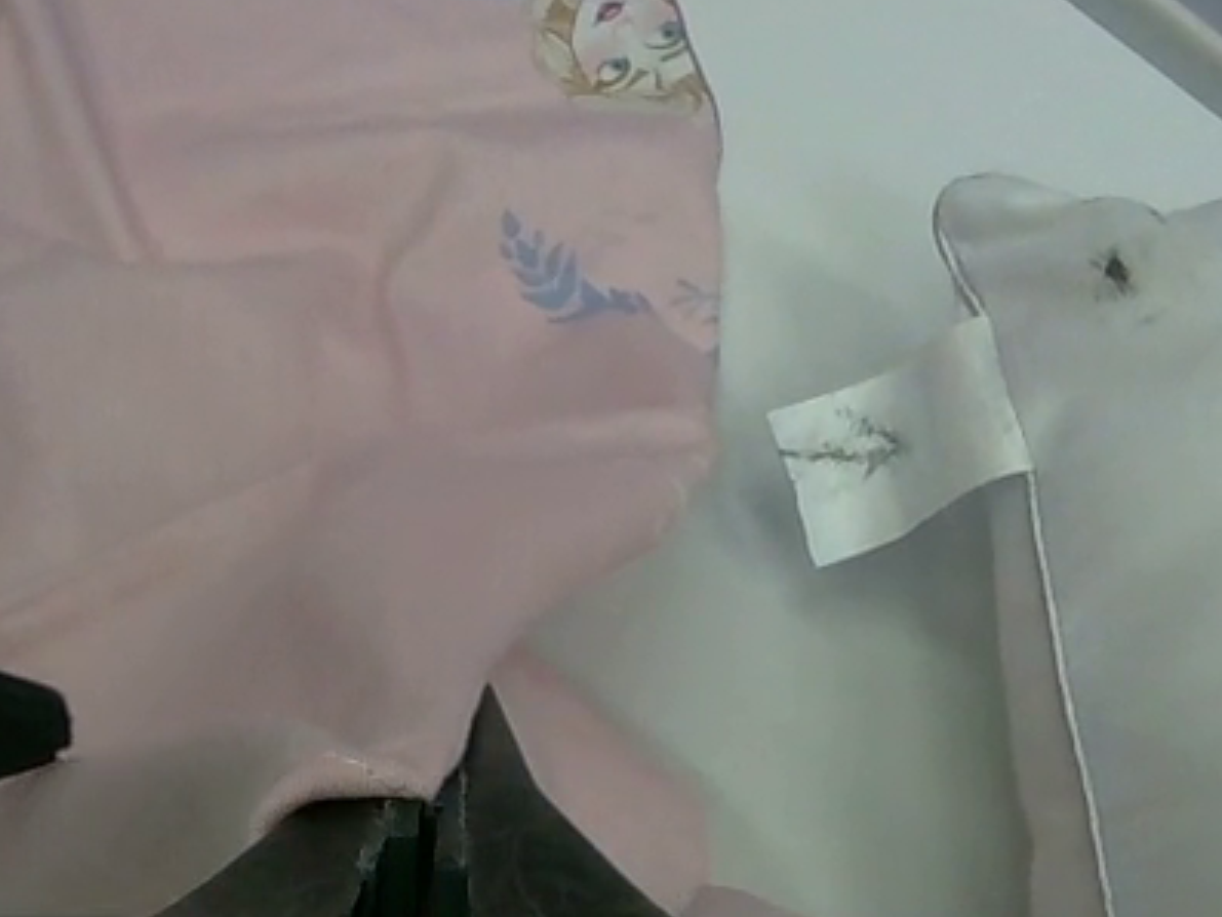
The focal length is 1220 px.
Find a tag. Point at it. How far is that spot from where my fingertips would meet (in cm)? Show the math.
Where the fingertips would meet: at (446, 708), depth ≈ 14.9 cm
Tag: at (900, 441), depth ≈ 34.5 cm
Ahead = object depth - fingertip depth = 34.5 - 14.9 = 19.6 cm
Right of the fingertips ≈ 12.2 cm
Down from the fingertips ≈ -5.0 cm
Total distance = sqrt(ahead^2 + right^2 + down^2) = sqrt(19.6^2 + 12.2^2 + (-5.0)^2) = 23.6 cm
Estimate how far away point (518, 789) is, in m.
0.107
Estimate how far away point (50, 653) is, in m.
0.345
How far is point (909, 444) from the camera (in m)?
0.342
